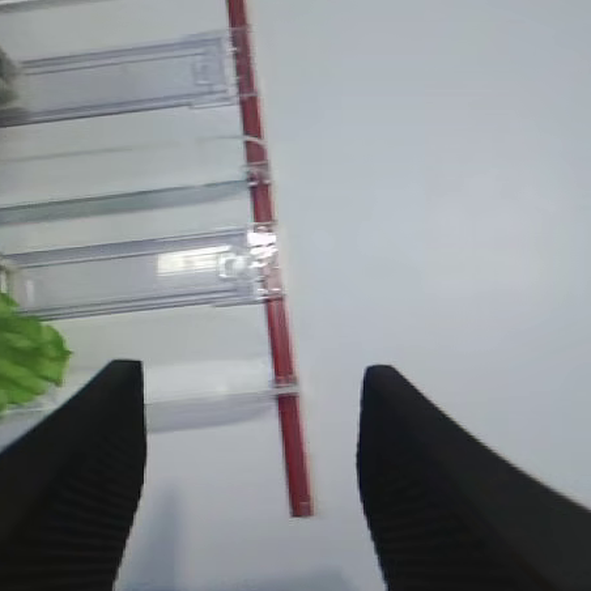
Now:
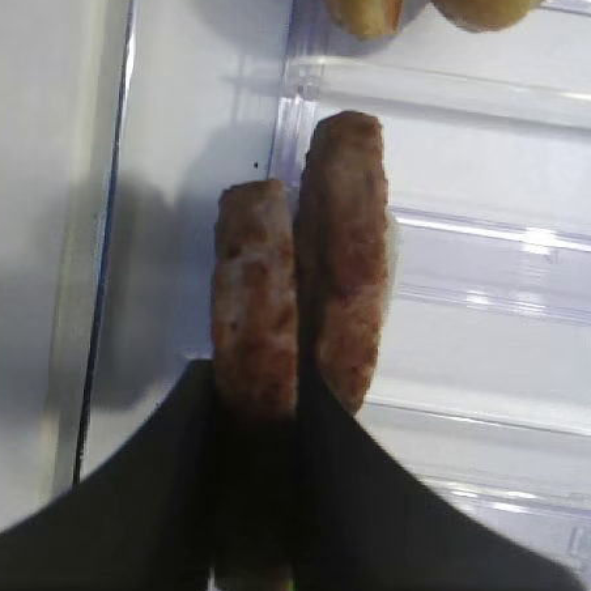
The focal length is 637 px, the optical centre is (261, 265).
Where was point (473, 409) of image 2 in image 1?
[116, 189]
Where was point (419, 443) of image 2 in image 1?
[82, 226]
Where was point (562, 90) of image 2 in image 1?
out of view
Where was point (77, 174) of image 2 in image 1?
out of view
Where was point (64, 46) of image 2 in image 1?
out of view
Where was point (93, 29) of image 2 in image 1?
out of view
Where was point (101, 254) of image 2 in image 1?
out of view
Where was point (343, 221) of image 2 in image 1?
out of view
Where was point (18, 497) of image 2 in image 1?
out of view
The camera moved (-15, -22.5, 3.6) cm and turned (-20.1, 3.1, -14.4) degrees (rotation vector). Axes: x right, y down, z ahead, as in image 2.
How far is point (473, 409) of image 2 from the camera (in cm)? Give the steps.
In image 1: (116, 189)
Lens distortion: small
Corrected for the turn = (116, 189) rotated by (20.1, -3.1, 14.4) degrees = (116, -104)
Shift in y = -104 - 409 = -513 px
Pixels from centre = -104 - 265 = -369 px
Depth = (focal length * move down - pixels from centre * move ahead) / shift = (637 * (-22.5) - (-369) * 3.6) / (-513) = (-14332.5 - (-1328.4)) / (-513) = -13004.1 / (-513) = 25.3 cm
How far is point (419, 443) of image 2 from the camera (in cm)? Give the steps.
In image 1: (82, 226)
Lens distortion: small
Corrected for the turn = (82, 226) rotated by (20.1, -3.1, 14.4) degrees = (71, -70)
Shift in y = -70 - 443 = -513 px
Pixels from centre = -70 - 265 = -335 px
Depth = (focal length * move down - pixels from centre * move ahead) / shift = (637 * (-22.5) - (-335) * 3.6) / (-513) = (-14332.5 - (-1206)) / (-513) = -13126.5 / (-513) = 25.6 cm
